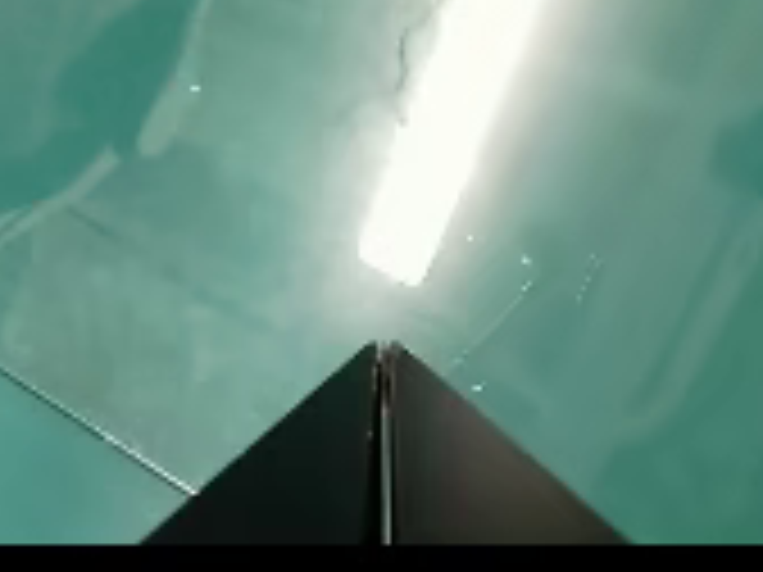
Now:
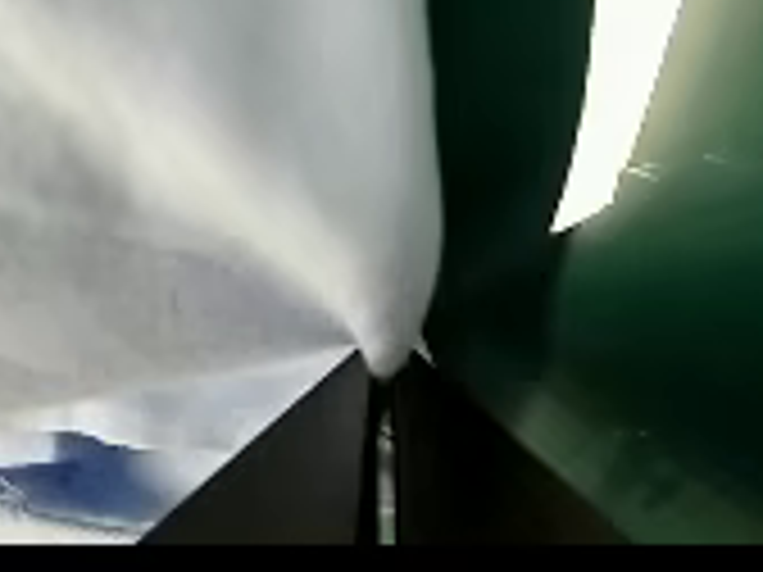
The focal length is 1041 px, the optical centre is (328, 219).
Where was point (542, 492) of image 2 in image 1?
on the gripper
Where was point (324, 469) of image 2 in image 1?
on the gripper
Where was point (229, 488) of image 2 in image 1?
on the gripper
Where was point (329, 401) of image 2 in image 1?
on the gripper
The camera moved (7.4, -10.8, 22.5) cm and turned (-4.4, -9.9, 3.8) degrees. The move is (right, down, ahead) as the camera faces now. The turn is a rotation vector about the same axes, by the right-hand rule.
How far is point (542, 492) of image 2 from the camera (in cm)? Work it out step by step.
In image 1: it moves with the camera, so can't triangulate
Estimated depth ~ 11.6 cm
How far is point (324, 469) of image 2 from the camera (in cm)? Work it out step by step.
In image 1: it moves with the camera, so can't triangulate
Estimated depth ~ 12.0 cm
